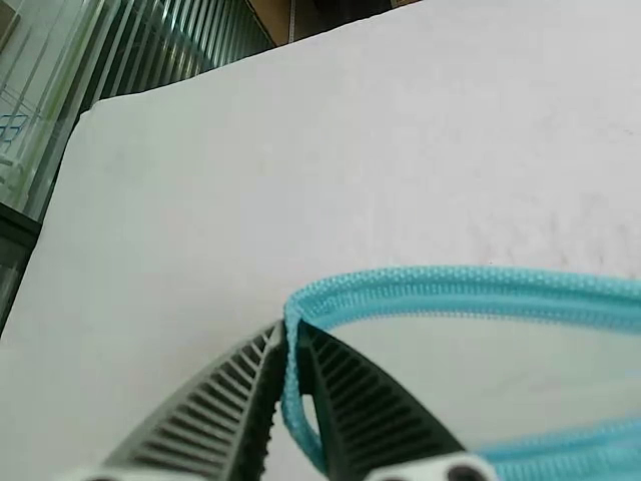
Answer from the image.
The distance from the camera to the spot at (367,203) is 0.303 meters.
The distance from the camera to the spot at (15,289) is 0.410 meters.
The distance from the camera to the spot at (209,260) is 0.333 meters.
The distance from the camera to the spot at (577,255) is 0.248 meters.
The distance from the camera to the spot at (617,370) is 0.222 meters.
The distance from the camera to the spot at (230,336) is 0.305 meters.
